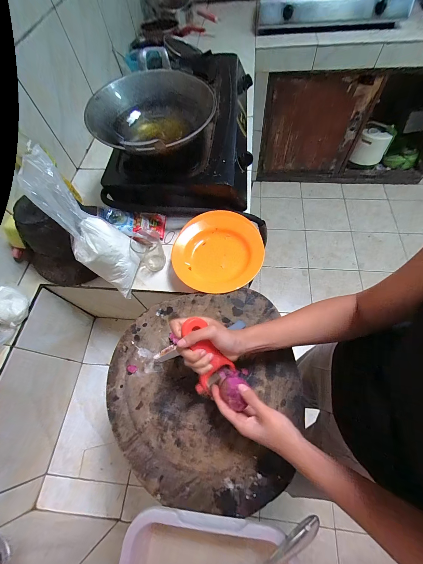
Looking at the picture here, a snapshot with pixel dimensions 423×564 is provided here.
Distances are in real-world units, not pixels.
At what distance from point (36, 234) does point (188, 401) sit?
1.511 ft

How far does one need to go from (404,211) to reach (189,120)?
1.654m

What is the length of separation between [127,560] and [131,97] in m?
0.912

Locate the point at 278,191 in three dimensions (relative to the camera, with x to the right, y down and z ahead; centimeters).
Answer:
(49.4, -66.6, 171.4)

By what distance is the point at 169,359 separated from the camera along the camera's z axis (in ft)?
1.448

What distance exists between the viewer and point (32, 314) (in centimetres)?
58.8

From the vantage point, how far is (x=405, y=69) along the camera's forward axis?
1133 millimetres

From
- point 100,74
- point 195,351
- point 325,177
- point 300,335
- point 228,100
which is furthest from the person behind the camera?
point 325,177

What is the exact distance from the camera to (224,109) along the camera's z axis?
0.662 metres

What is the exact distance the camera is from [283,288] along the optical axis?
1.381m

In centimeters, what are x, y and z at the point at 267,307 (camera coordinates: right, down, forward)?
(11.6, 5.3, 47.8)

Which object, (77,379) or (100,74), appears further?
(100,74)

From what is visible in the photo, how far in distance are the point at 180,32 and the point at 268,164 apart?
0.863 meters

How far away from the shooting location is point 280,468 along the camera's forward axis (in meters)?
0.357

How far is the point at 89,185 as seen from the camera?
0.752 m

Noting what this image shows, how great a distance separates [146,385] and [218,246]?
34.9 centimetres

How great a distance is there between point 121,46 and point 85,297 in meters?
1.012

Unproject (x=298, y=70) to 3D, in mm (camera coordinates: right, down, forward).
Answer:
(429, -1044, 1142)

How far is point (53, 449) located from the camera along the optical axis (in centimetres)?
65.9

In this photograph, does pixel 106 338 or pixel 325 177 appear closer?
pixel 106 338

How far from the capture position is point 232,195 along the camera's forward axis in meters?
0.583

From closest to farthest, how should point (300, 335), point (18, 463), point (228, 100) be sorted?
1. point (300, 335)
2. point (18, 463)
3. point (228, 100)

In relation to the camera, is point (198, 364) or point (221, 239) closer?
point (198, 364)
